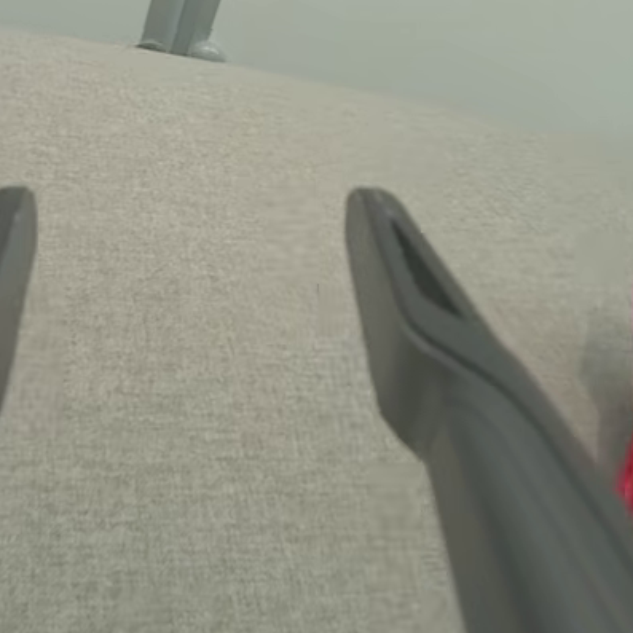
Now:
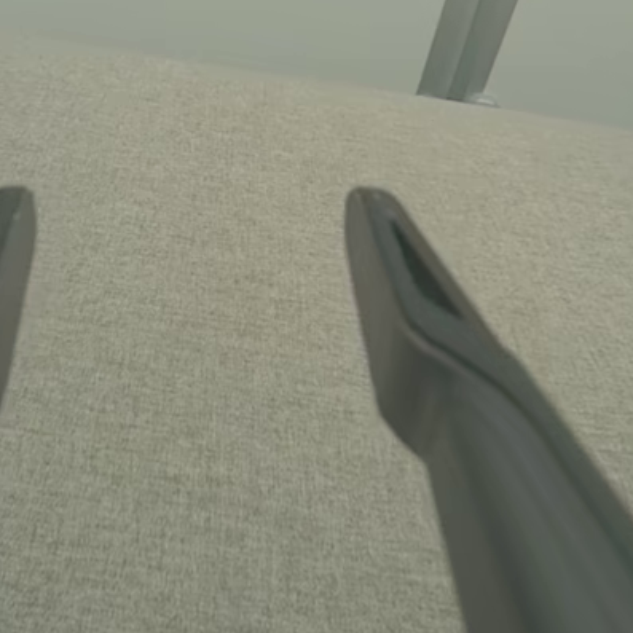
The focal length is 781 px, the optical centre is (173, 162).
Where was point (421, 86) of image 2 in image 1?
[146, 32]
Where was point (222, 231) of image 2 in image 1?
out of view
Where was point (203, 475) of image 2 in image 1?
out of view
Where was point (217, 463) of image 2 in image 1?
out of view
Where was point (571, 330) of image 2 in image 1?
[211, 312]
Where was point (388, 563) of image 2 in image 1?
out of view
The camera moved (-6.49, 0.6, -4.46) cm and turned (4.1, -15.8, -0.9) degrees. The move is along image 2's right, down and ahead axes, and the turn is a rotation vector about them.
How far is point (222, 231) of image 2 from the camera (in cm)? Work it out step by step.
In image 1: out of view, so can't triangulate
Estimated depth ~ 31.0 cm
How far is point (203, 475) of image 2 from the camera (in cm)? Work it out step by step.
In image 1: out of view, so can't triangulate
Estimated depth ~ 21.7 cm
